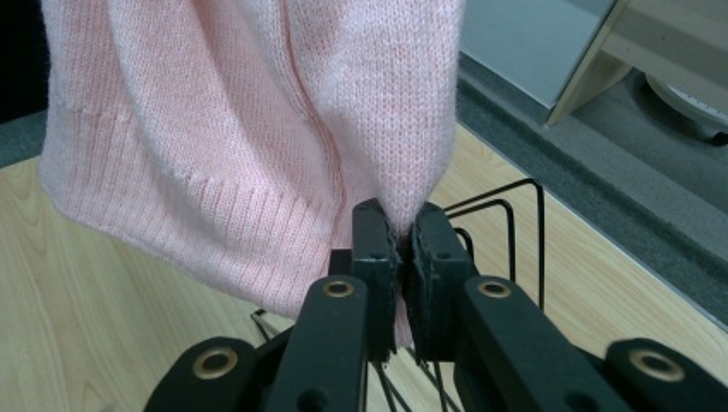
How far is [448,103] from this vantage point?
9.2 centimetres

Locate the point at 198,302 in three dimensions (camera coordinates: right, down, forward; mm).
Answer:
(-147, 87, 332)

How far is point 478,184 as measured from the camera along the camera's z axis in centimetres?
43.5

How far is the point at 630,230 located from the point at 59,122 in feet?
4.496

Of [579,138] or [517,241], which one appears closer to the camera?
[517,241]

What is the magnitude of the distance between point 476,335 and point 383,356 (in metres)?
0.024

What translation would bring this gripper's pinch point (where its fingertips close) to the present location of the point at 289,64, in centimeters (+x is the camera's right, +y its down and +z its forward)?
(-3.2, -5.0, 0.3)

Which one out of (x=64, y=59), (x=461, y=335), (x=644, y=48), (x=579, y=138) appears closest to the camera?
(x=461, y=335)

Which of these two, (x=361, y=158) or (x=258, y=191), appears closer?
(x=361, y=158)

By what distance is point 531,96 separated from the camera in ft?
4.570

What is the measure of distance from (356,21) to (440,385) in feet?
0.932

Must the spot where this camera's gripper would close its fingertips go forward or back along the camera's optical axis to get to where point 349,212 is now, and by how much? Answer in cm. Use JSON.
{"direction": "forward", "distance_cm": 2.4}

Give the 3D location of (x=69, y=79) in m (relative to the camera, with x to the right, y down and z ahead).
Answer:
(-0.107, -0.046, 0.135)

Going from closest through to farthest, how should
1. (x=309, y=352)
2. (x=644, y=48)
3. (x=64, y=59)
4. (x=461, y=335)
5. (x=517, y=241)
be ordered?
(x=309, y=352) < (x=461, y=335) < (x=64, y=59) < (x=517, y=241) < (x=644, y=48)

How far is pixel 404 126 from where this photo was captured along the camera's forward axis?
0.093 meters

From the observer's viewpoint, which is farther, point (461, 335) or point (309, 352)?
point (461, 335)

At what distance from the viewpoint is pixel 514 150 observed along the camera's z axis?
1.320 metres

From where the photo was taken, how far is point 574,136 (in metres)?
1.378

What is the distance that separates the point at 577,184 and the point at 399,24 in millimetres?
1352

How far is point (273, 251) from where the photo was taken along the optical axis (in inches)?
6.00

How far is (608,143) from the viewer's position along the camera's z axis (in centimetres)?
136.6

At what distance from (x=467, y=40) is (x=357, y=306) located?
1.648m

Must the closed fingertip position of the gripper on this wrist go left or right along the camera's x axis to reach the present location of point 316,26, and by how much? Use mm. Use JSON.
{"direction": "left", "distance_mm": 22}

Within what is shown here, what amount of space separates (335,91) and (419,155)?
2.9 cm

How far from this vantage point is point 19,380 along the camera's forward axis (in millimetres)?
286

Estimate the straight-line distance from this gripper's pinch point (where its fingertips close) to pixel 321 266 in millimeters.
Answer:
50

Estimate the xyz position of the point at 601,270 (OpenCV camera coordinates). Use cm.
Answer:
(24.3, 6.6, 37.7)
